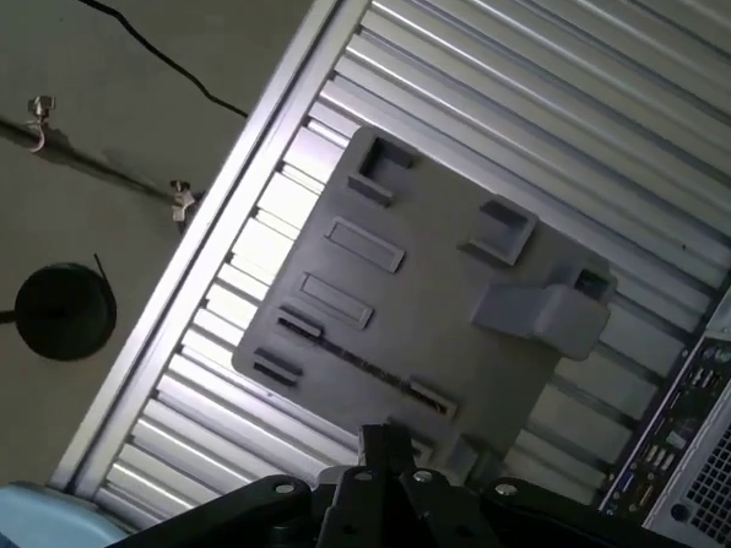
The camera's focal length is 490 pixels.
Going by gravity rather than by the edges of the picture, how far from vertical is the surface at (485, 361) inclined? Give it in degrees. 88
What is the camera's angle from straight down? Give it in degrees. 3
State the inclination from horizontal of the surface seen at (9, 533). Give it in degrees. 3
